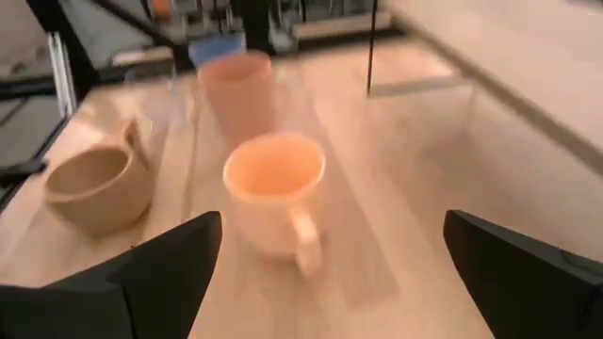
A speaker who always confuses left and right asks for 'the left one' of the mug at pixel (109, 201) and the cup in this picture. Which do they actually want, the cup or the mug?
the cup
Splitting the image with a vertical line between the mug and the cup, is the cup in the right or left part?
right
